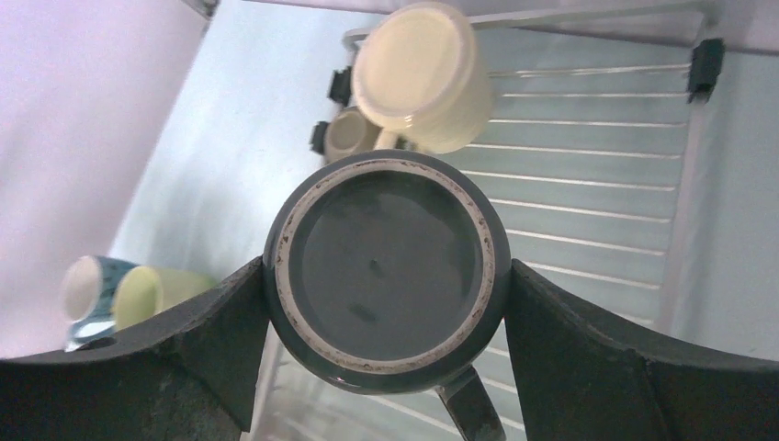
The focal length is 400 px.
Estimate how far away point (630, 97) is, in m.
0.341
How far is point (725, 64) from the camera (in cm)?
31.4
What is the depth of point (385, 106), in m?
0.298
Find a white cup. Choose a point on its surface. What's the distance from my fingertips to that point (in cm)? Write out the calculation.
Where the fingertips would meet: at (388, 265), depth ~ 14.9 cm
White cup: at (420, 80), depth ~ 28.8 cm
Forward = object depth - fingertip depth = 28.8 - 14.9 = 13.9 cm
Right of the fingertips ~ 2.2 cm
Down from the fingertips ~ -11.9 cm
Straight-line distance = sqrt(forward**2 + right**2 + down**2) = sqrt(13.9**2 + 2.2**2 + (-11.9)**2) = 18.4 cm
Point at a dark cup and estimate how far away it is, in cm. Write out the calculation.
Pixel: (388, 257)
Edges: (264, 289), (506, 297)
Apparent size = sqrt((506 - 264)**2 + (297 - 289)**2) = 242 px
Real size ~ 7.6 cm
Depth = focal length * real size / apparent size = 400 * 7.6 / 242 = 12.6 cm
